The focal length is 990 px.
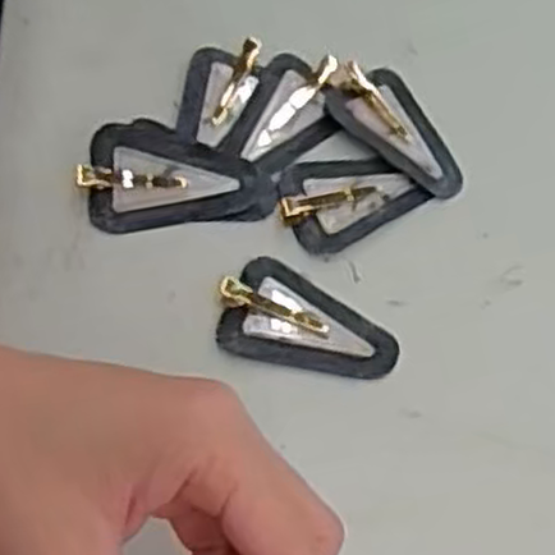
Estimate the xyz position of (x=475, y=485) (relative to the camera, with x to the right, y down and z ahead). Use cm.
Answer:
(7.3, 7.7, 36.3)

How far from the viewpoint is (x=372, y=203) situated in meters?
0.408

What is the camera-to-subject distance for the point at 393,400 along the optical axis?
1.226 ft

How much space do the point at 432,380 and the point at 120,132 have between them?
156 mm

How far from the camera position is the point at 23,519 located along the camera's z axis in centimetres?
24.4

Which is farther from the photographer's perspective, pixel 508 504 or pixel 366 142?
pixel 366 142

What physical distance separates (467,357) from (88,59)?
0.202 meters

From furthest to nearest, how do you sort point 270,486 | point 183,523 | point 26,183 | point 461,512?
point 26,183 → point 461,512 → point 183,523 → point 270,486

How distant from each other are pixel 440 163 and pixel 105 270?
14.7cm

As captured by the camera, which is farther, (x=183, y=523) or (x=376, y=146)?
(x=376, y=146)

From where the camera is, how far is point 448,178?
1.371 feet

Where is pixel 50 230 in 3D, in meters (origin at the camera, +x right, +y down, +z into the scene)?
(-0.090, -0.018, 0.394)

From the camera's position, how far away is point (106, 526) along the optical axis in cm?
24.5

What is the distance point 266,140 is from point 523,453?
0.163 m

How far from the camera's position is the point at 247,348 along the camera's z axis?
1.235ft

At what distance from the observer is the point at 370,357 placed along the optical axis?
379 millimetres

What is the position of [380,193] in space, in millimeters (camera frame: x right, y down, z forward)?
(42, -34, 410)

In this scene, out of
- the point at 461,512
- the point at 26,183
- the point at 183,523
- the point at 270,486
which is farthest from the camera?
the point at 26,183

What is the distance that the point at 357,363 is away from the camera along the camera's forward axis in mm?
377

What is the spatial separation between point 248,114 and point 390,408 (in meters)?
0.138

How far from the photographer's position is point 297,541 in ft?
0.818

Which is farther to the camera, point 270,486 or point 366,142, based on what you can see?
point 366,142

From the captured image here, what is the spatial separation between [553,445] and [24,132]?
0.244 m
